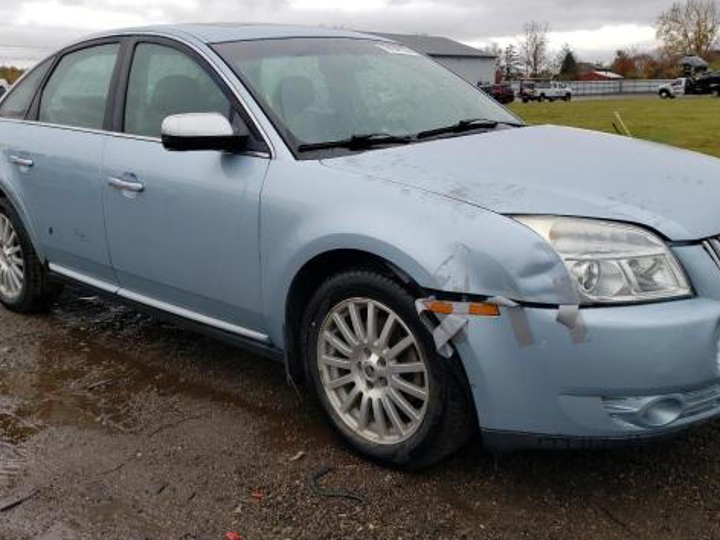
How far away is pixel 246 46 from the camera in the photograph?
158 inches

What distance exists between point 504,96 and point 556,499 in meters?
50.1

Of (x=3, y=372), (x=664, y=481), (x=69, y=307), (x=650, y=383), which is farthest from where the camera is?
(x=69, y=307)

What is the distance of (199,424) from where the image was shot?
376cm

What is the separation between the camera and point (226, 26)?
14.4ft

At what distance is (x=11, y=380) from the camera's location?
439 cm

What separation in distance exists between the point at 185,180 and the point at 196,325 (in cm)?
69

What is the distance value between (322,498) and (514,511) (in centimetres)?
69

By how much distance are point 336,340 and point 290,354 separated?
30cm

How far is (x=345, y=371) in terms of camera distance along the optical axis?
11.1 ft

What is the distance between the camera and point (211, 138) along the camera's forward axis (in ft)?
11.4

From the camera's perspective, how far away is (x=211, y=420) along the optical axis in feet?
12.5

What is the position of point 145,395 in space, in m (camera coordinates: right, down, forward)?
(-1.03, 0.61, 4.11)

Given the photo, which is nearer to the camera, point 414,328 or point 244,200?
point 414,328

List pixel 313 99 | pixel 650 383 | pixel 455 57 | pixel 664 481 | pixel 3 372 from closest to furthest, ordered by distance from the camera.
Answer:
pixel 650 383 → pixel 664 481 → pixel 313 99 → pixel 3 372 → pixel 455 57

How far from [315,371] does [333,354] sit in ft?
0.41

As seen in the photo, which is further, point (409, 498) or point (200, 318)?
point (200, 318)

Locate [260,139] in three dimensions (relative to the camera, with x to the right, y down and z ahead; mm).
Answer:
(-426, -557, 3575)

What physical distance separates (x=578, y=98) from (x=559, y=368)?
6848cm

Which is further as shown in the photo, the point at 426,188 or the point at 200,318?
the point at 200,318

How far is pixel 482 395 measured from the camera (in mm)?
2830

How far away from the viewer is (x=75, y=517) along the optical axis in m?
3.02

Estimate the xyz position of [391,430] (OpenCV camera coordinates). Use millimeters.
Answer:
(121, 616, 3235)
